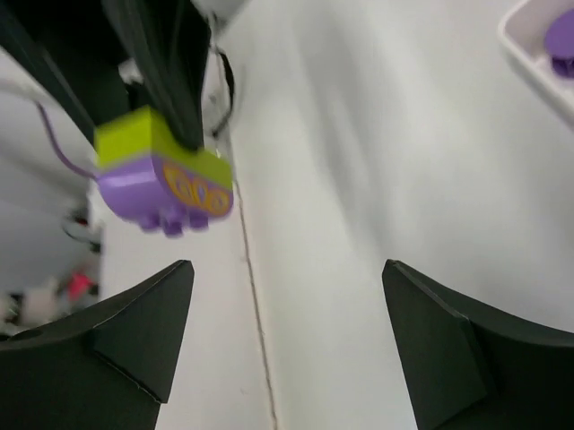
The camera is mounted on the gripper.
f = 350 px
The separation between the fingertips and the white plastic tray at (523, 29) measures 26 centimetres.
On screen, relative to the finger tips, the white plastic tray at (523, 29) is higher.
